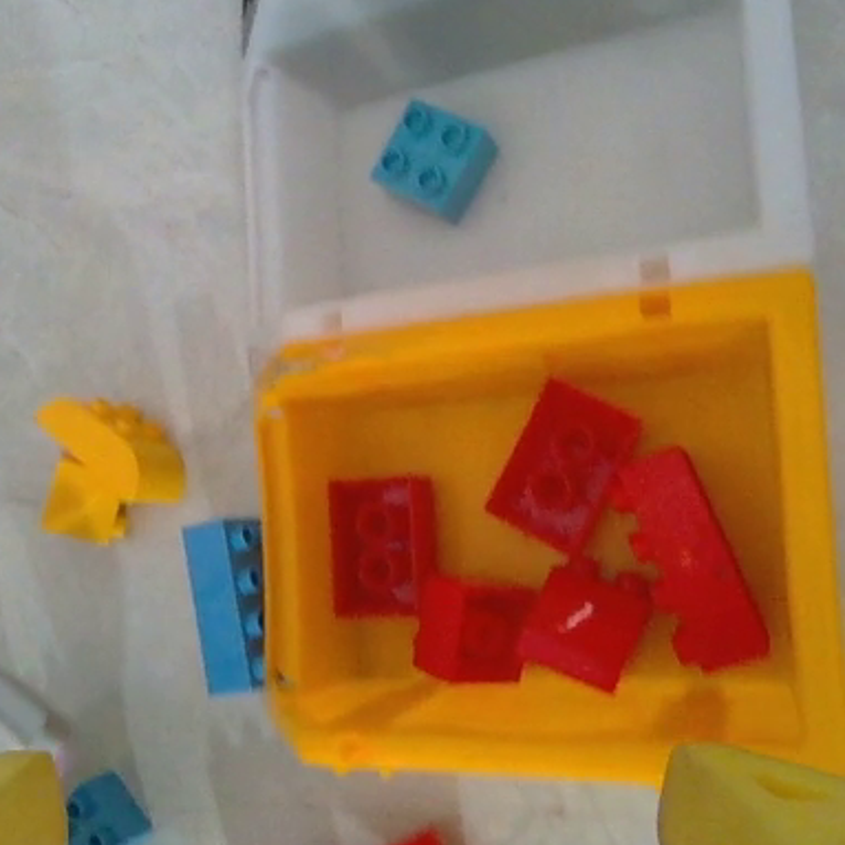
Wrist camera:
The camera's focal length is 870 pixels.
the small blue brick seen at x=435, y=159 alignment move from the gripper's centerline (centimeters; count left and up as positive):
(-3, 4)
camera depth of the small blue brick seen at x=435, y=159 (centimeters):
30
